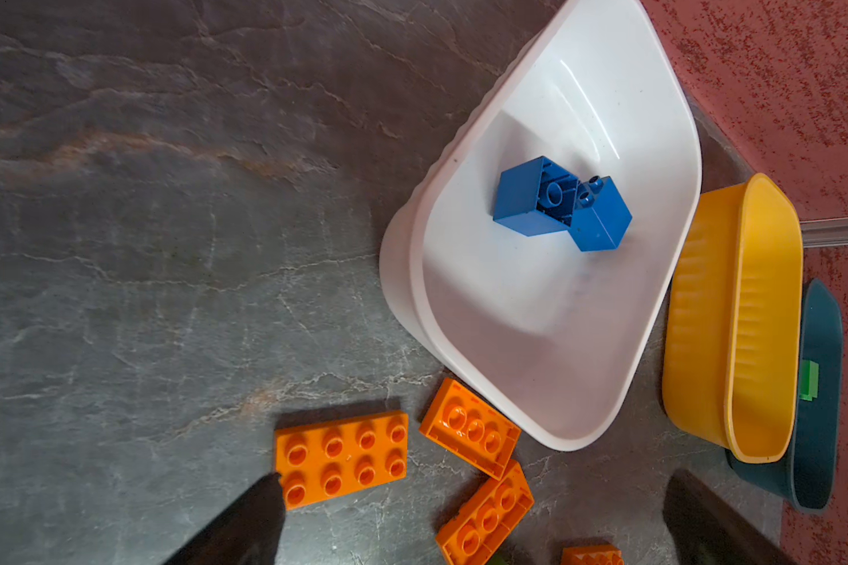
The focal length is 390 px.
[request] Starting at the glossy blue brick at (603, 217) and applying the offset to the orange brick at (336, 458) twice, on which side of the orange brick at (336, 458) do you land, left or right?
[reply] left
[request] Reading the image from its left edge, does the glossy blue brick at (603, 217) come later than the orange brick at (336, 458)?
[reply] yes
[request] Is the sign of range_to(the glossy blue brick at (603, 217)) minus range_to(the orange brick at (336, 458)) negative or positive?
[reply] positive
